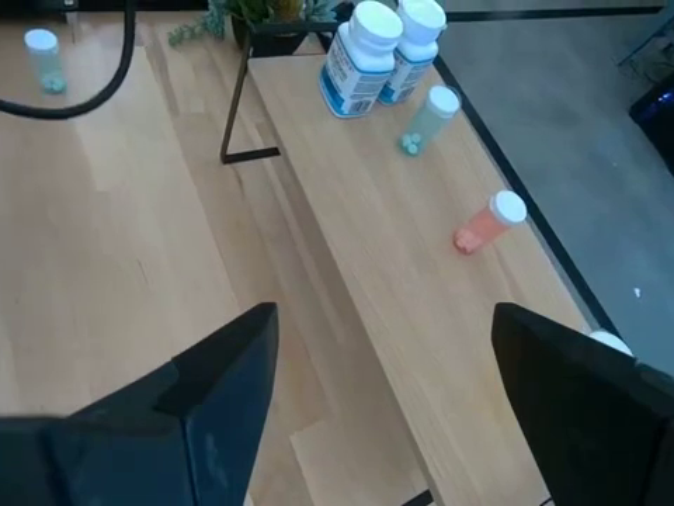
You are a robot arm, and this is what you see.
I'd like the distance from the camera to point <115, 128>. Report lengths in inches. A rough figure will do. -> 19 inches
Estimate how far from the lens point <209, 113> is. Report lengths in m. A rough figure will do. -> 0.53 metres
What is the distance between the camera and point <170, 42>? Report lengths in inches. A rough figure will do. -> 22 inches
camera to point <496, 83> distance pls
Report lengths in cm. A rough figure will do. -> 230 centimetres
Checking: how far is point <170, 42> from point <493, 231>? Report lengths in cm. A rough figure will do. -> 46 centimetres
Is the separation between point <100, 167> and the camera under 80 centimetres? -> yes
